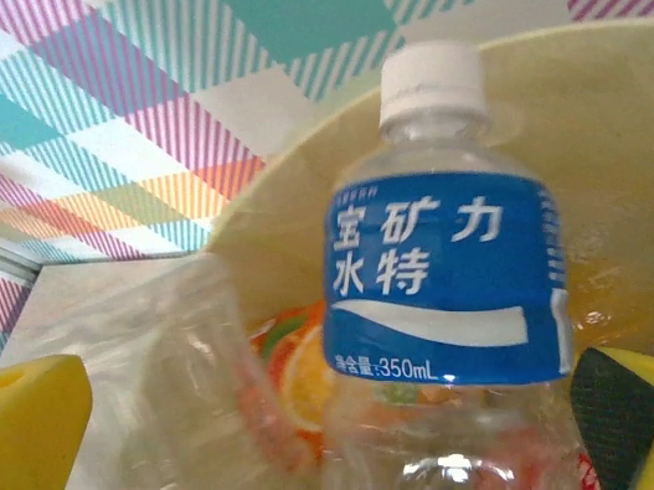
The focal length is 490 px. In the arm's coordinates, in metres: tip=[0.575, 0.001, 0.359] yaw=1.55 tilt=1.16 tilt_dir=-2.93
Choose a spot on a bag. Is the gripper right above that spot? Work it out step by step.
Bag: pixel (628, 118)
Spot straight below the gripper: (419, 426)
Offset right in the picture ≈ 0.084 m
Offset up in the picture ≈ 0.103 m
Picture right, in the arm's axes = (cos(yaw), sin(yaw)) = (cos(1.55), sin(1.55)) = (0.021, 1.000)
Picture up, in the arm's axes = (-sin(yaw), cos(yaw)) = (-1.000, 0.021)
Move = offset right × picture right + offset up × picture up = 0.084 × (0.021, 1.000) + 0.103 × (-1.000, 0.021) = (-0.101, 0.086) m
Target = tip + move = (0.575, 0.001) + (-0.101, 0.086) = (0.474, 0.087) m
Distance to move = √((-0.101)² + 0.086²) = 0.133 m
Lined up (within 0.02 m)? 0.133 ≥ 0.02, so no
